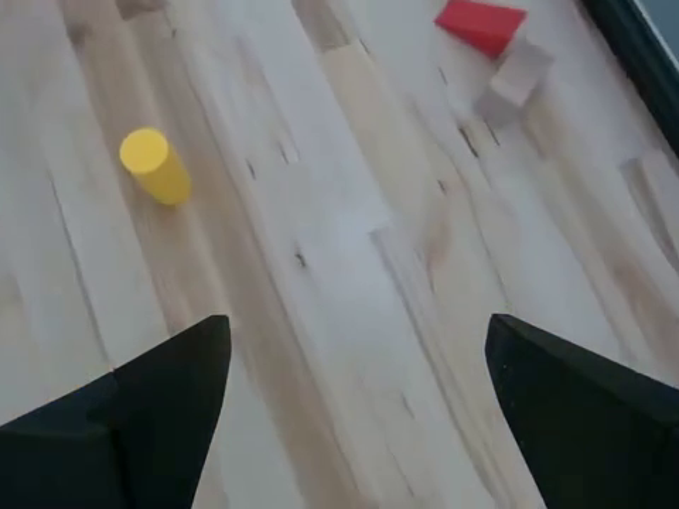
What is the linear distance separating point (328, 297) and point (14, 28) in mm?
326

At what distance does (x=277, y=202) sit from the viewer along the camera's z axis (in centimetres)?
33.3

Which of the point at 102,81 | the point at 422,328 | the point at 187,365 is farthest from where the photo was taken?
the point at 102,81

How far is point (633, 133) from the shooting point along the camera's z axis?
1.215ft

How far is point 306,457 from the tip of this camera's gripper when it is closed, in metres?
0.22

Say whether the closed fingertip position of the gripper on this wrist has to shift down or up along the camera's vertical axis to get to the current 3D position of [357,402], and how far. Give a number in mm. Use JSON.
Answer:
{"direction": "down", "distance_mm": 79}

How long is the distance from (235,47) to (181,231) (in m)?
0.15

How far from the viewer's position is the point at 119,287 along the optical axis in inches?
12.18

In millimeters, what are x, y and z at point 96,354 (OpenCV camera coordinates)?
(-164, 67, 298)

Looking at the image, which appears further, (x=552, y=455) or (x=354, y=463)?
(x=354, y=463)

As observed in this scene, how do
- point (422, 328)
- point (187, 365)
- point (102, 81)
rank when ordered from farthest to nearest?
point (102, 81) > point (422, 328) > point (187, 365)

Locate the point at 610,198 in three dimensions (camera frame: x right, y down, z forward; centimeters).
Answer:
(20.4, -4.2, 35.6)

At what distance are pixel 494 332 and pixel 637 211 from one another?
31.7 cm

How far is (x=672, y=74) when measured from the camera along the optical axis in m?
0.37

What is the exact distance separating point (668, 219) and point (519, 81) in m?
0.15

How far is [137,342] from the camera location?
302 mm

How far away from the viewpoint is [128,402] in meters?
0.06

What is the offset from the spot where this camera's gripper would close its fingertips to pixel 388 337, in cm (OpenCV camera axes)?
(2.8, 3.7, 20.8)

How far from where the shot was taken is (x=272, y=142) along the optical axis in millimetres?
344

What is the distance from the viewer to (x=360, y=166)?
34.5 cm

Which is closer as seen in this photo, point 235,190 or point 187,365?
point 187,365

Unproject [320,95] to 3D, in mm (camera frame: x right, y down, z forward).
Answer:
(-15, -123, 356)

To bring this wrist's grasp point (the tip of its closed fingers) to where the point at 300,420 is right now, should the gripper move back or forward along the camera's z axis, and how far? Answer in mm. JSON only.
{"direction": "forward", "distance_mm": 191}

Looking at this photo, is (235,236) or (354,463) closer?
(354,463)

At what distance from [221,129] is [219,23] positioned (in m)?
0.09

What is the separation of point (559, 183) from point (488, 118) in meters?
0.07

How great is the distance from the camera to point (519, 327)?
98 mm
